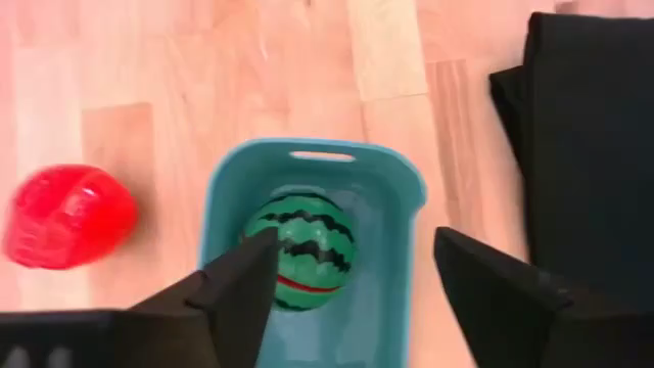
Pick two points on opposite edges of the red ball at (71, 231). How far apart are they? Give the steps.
Actual span: about 5.4 cm
Edge pixels: (71, 165), (71, 268)
Span in pixels = 268 - 165 = 103 px
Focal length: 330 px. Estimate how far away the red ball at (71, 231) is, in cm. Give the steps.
Distance = focal length * actual span / span in pixels = 330 * 5.4 / 103 = 17.3 cm
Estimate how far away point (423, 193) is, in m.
0.152
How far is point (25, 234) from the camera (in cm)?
16.1
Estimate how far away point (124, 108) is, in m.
0.220
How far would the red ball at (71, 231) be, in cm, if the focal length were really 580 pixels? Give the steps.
Distance = focal length * actual span / span in pixels = 580 * 5.4 / 103 = 30.4 cm
